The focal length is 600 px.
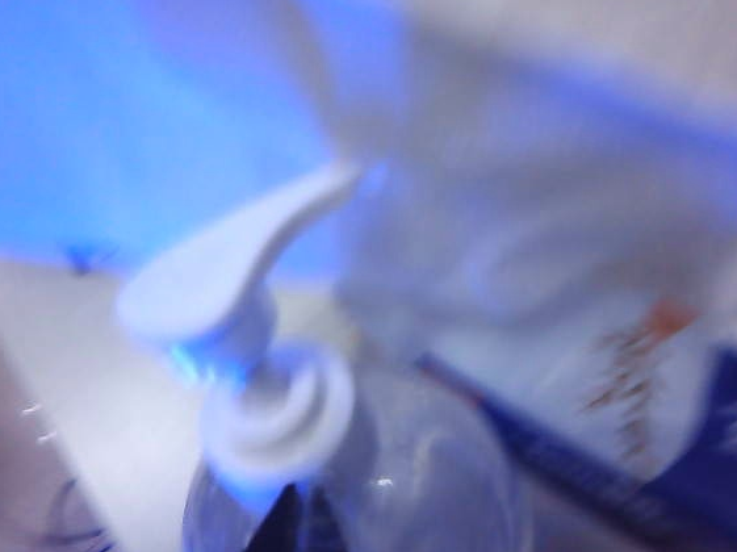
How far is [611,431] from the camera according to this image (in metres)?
0.161

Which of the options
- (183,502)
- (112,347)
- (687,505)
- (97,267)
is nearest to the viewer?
(687,505)

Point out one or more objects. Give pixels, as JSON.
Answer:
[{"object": "switch", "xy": [239, 277]}, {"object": "tissue", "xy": [548, 250]}]

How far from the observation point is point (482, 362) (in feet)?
0.606

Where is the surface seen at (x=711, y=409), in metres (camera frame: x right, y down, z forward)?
(0.089, 0.035, 0.158)

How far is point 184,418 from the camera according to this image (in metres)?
0.267

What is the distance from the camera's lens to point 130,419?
274 mm

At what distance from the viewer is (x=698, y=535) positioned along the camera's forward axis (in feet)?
0.507

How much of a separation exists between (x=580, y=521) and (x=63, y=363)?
0.252 m

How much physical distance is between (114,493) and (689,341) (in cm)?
22.5

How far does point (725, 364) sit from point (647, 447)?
3.4cm

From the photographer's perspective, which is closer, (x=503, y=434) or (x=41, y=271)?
(x=503, y=434)

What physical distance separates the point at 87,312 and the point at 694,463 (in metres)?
0.294

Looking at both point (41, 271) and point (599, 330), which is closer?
point (599, 330)

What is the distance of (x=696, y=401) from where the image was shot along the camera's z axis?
160mm

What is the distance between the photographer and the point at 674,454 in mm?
152

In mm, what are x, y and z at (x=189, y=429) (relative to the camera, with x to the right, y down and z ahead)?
(-78, 67, 263)

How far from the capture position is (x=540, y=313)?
0.620ft
